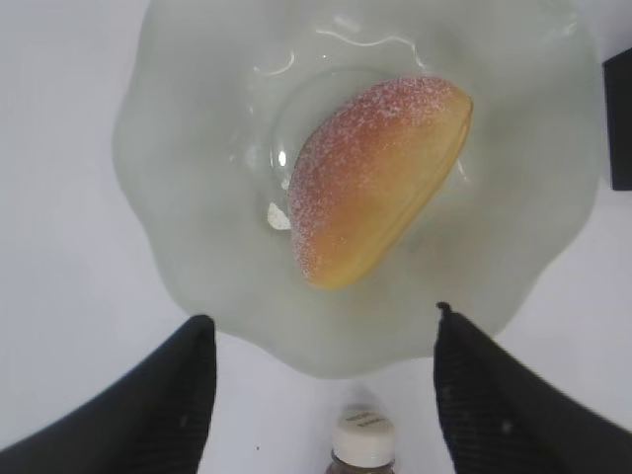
pointing at the bottle: required horizontal and vertical move
[A] 0.021 metres left; 0.113 metres up
[B] 0.021 metres right; 0.113 metres up
[C] 0.021 metres right; 0.113 metres down
[D] 0.021 metres left; 0.113 metres down
Answer: C
Looking down the gripper's axis, how far ahead of the tips is the bottle?
[A] 0.049 metres
[B] 0.027 metres
[C] 0.088 metres
[D] 0.157 metres
Answer: C
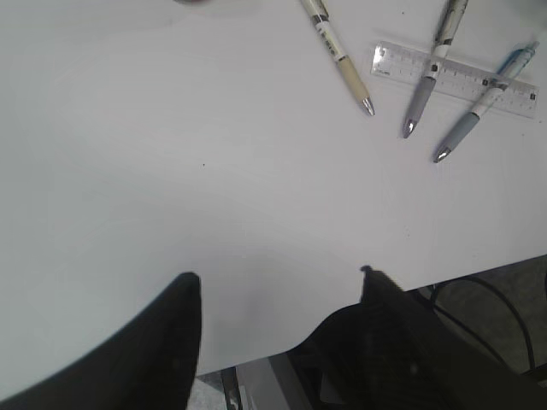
pointing at the pen at (326,33): required horizontal and vertical move
[A] 0.038 metres right; 0.069 metres down
[B] 0.038 metres right; 0.069 metres up
[C] 0.038 metres left; 0.069 metres up
[D] 0.038 metres left; 0.069 metres down
Answer: B
Looking down the gripper's axis, how far ahead of the tips is the ruler?
[A] 0.101 metres
[B] 0.477 metres
[C] 0.169 metres
[D] 0.284 metres
Answer: D
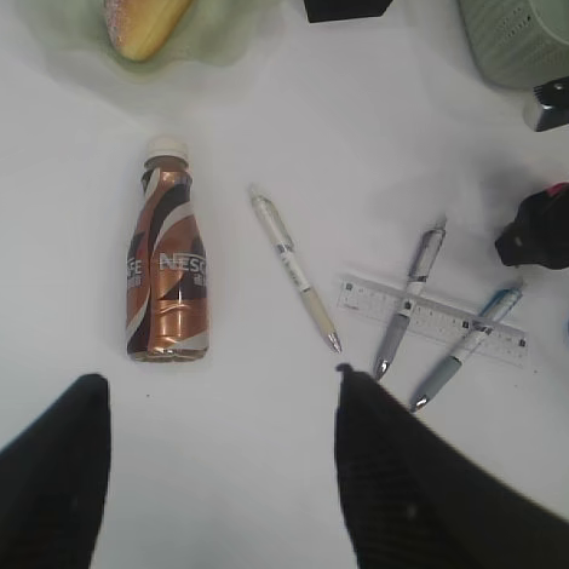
Looking down the gripper's axis, how far ahead of the tips is the pen at (265,211)?
[A] 1.589 metres
[B] 0.167 metres
[C] 0.750 metres
[D] 0.354 metres
Answer: D
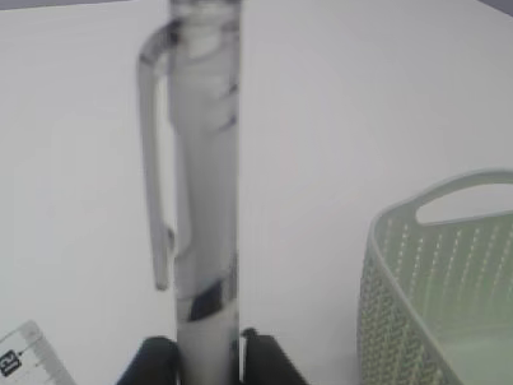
Looking down the gripper's axis, how far ahead of the tips is the sage-green basket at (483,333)?
[A] 0.076 metres
[B] 0.123 metres
[C] 0.198 metres
Answer: C
